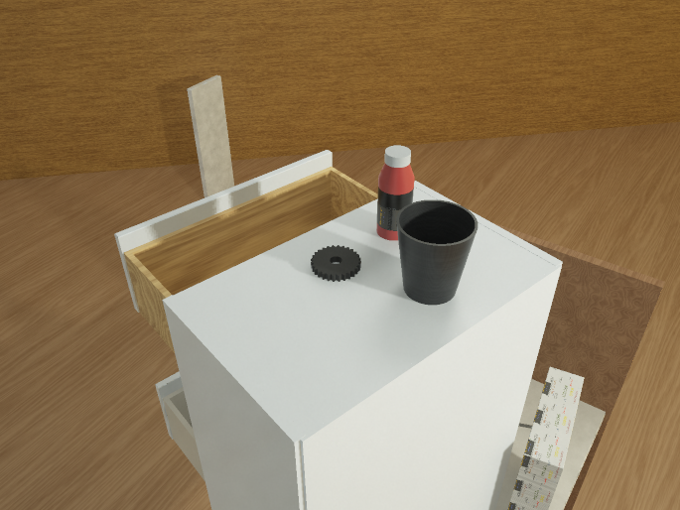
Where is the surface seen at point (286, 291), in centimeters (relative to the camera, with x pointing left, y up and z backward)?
(6.0, -4.1, -70.7)

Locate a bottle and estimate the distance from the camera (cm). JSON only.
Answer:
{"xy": [393, 190], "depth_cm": 73.7}

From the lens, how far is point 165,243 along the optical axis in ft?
2.814

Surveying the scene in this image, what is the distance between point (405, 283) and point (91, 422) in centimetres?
215.1

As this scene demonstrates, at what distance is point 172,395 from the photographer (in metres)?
1.018

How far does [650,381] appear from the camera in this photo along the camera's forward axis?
8.594ft

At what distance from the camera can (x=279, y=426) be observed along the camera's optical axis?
561 millimetres

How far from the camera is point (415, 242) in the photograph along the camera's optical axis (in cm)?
63.1

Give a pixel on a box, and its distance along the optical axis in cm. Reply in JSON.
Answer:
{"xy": [541, 463], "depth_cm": 91.0}

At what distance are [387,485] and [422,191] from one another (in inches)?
15.25

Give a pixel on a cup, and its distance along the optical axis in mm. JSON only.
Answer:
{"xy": [432, 261], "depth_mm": 639}

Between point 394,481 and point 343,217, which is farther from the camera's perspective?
point 343,217

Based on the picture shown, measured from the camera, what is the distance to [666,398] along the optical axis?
2.549 metres

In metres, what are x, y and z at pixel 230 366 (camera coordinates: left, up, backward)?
(0.107, -0.109, -0.617)

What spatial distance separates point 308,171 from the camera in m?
0.981

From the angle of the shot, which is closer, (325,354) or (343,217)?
(325,354)

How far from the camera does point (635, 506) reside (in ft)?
7.133

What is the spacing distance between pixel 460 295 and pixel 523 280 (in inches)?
3.17

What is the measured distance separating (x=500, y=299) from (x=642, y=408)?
7.086ft

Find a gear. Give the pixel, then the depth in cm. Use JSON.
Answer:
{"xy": [339, 270], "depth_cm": 72.2}
